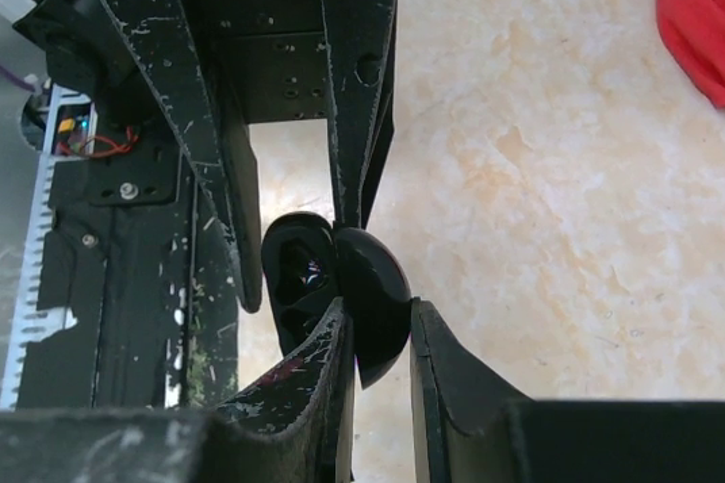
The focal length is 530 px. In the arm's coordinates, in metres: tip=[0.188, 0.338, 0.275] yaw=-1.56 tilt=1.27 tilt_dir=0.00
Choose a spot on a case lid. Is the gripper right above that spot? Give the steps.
Case lid: pixel (372, 295)
Going straight down, the gripper lands at: (389, 310)
Offset right in the image ≈ -0.005 m
Offset up in the image ≈ 0.001 m
Image right, in the arm's axes = (cos(yaw), sin(yaw)) = (cos(-1.56), sin(-1.56)) = (0.011, -1.000)
Image up, in the arm's axes = (-sin(yaw), cos(yaw)) = (1.000, 0.011)
Move = offset right × image right + offset up × image up = -0.005 × (0.011, -1.000) + 0.001 × (1.000, 0.011) = (0.001, 0.005) m
Target = tip + move = (0.188, 0.338) + (0.001, 0.005) = (0.189, 0.343) m
Distance to move = √(0.001² + 0.005²) = 0.005 m
Lined up (within 0.02 m)? 0.005 < 0.02, so yes
